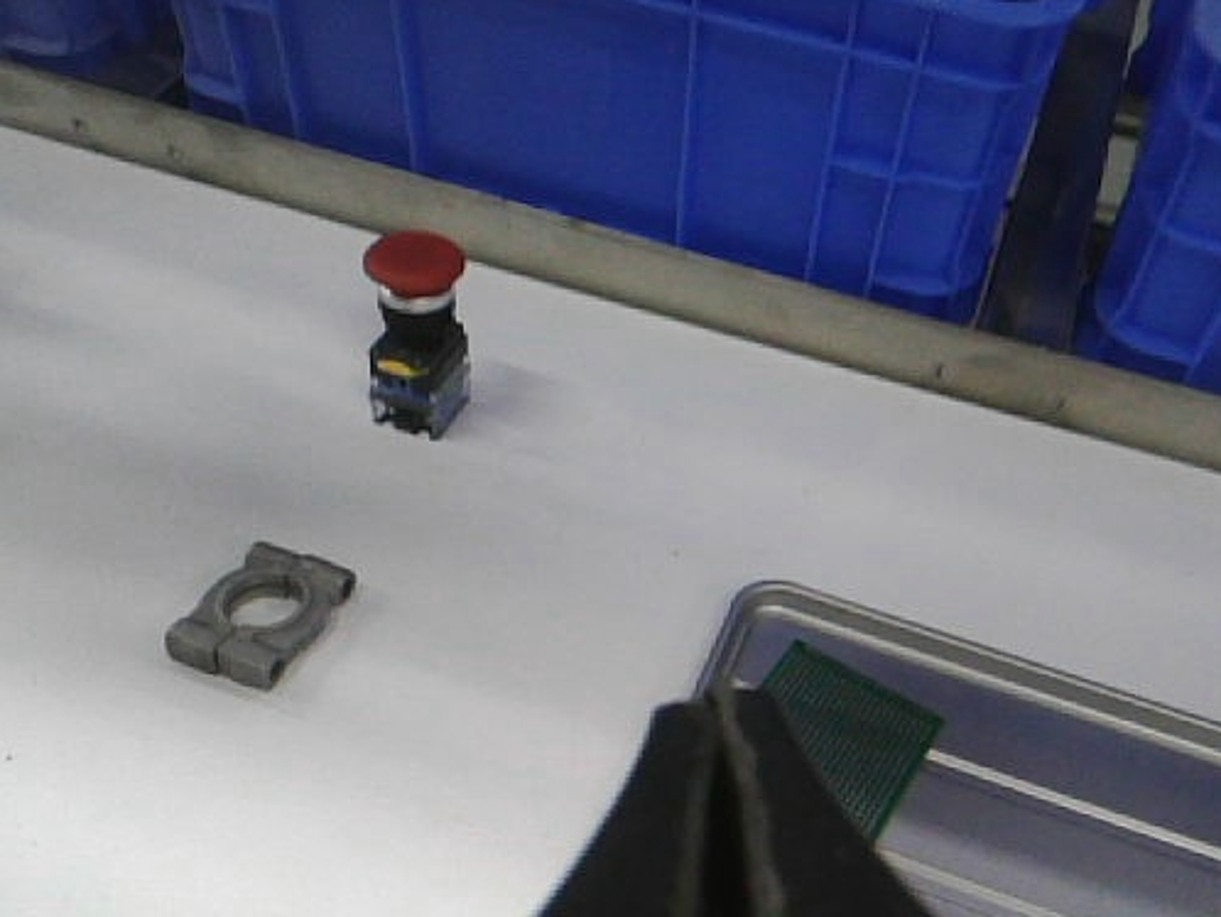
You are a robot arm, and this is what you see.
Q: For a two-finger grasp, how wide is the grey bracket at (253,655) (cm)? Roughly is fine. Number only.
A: 5
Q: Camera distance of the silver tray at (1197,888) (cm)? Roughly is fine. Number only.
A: 38
